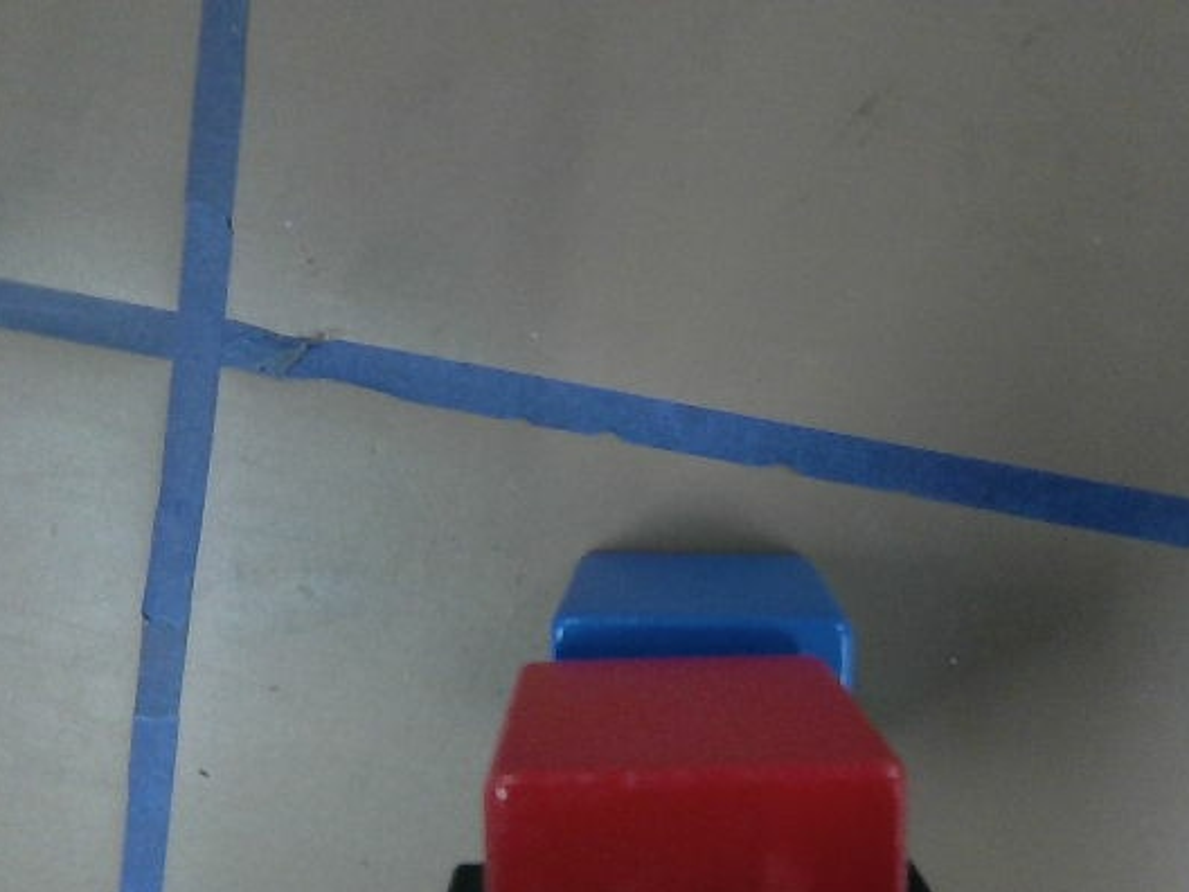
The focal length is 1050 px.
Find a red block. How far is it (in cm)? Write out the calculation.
Location: (696, 816)
Edge pixels: (487, 869), (904, 869)
Size in the image = 904 − 487 = 417 px
True size ≈ 4.9 cm
Depth = focal length × true size / size in the image = 1050 × 4.9 / 417 = 12.3 cm
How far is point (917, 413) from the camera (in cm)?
21.0
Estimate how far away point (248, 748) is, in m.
0.233
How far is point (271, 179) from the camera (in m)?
0.208
